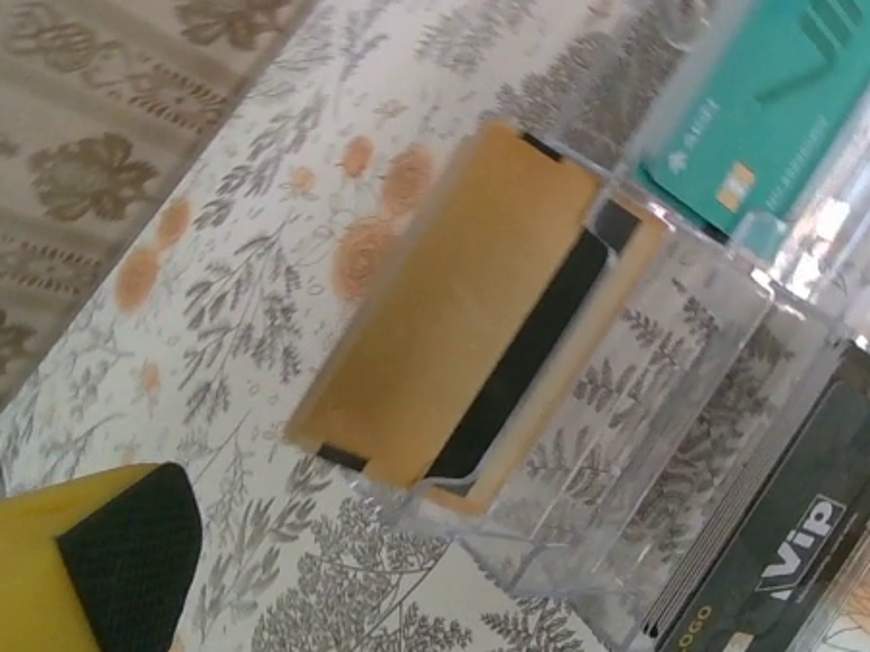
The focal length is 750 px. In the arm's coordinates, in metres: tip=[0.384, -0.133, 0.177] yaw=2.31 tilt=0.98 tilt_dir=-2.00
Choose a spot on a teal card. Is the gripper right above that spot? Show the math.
Teal card: at (836, 6)
Spot straight below the gripper: (793, 519)
Error right in the image ≈ 0.037 m
Error up in the image ≈ 0.113 m
Image right, in the arm's axes = (cos(yaw), sin(yaw)) = (cos(2.31), sin(2.31)) = (-0.674, 0.739)
Image up, in the arm's axes = (-sin(yaw), cos(yaw)) = (-0.739, -0.674)
Move = error right × image right + error up × image up = 0.037 × (-0.674, 0.739) + 0.113 × (-0.739, -0.674) = (-0.108, -0.049) m
Target = tip + move = (0.384, -0.133) + (-0.108, -0.049) = (0.276, -0.182) m
Length of the move = √((-0.108)² + (-0.049)²) = 0.119 m
Lined up (within 0.02 m)? 0.119 ≥ 0.02, so no
